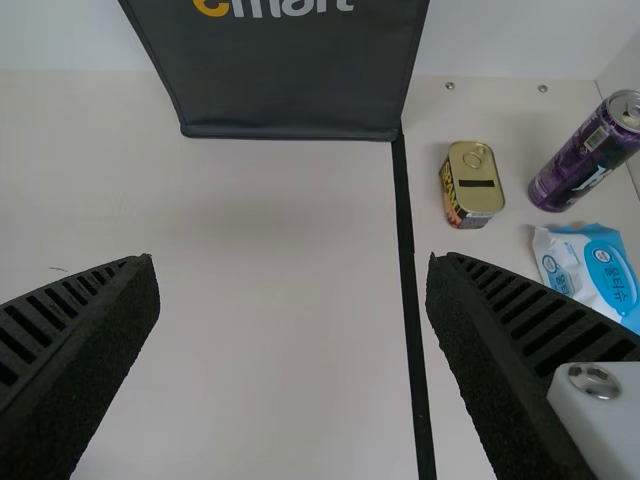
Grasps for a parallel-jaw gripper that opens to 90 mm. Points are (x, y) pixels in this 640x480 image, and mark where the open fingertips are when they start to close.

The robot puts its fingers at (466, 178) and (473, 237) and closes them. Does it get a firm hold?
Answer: No

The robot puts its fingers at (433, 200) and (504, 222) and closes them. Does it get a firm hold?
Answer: Yes

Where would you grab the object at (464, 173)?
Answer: [[433, 190], [502, 220]]

